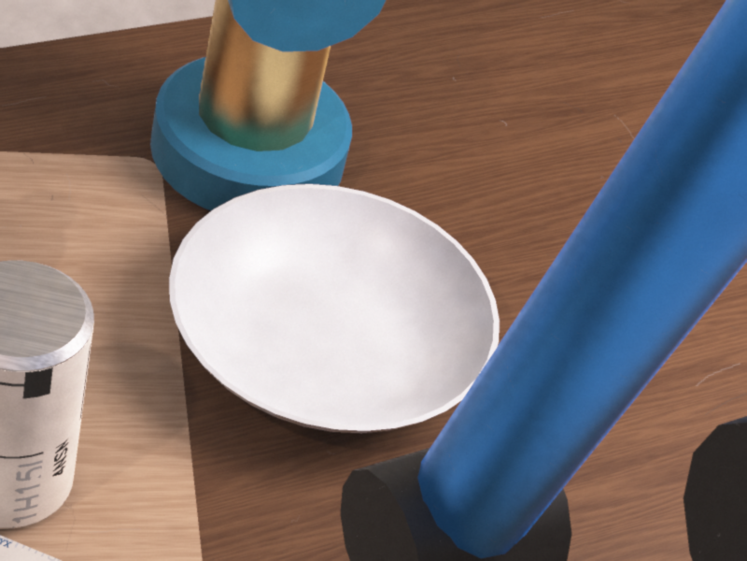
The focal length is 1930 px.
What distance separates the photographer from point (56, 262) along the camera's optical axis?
1.040m

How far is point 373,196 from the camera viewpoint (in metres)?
1.070

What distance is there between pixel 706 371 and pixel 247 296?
260mm

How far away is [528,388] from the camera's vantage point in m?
0.650

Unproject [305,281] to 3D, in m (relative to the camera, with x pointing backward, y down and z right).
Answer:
(-1.060, 0.001, -0.037)

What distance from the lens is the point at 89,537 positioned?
91.9 cm

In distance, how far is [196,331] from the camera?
99.5cm

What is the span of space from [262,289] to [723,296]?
27.4 cm

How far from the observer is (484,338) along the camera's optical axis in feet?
3.343

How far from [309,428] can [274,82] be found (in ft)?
0.630

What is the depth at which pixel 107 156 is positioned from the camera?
110.5cm

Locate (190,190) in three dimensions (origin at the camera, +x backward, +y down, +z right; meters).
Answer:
(-1.082, -0.051, -0.103)

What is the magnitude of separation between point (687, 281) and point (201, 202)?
54.0 cm

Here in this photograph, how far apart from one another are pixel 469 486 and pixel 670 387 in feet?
1.254

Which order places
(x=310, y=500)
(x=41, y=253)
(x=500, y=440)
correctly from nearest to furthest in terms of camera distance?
(x=500, y=440) → (x=310, y=500) → (x=41, y=253)

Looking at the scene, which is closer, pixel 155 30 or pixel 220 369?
pixel 220 369

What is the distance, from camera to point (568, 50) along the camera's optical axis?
1.260m

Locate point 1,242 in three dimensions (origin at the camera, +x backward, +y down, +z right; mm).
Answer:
(-1042, -20, -201)

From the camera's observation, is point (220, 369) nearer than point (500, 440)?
No

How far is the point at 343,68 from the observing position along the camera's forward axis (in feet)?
3.943

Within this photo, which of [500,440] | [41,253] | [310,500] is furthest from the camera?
[41,253]

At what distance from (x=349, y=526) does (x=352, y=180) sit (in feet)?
1.277
